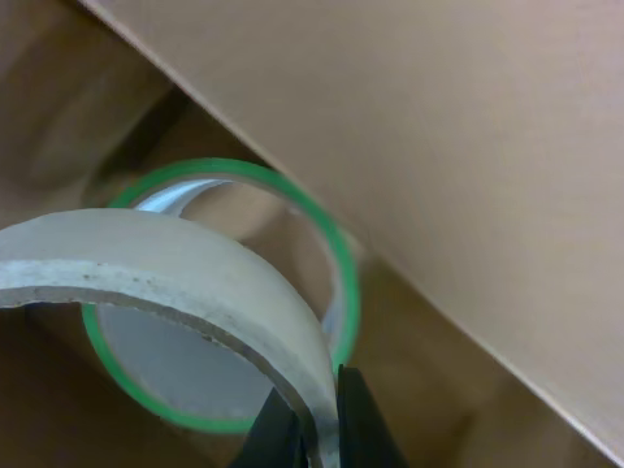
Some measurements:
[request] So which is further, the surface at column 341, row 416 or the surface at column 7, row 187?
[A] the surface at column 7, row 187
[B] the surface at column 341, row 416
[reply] A
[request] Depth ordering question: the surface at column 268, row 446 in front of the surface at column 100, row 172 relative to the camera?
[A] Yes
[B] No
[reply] A
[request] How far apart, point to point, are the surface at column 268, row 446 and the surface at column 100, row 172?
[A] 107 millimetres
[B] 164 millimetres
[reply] B
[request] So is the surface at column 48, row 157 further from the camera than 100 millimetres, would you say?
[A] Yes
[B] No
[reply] A
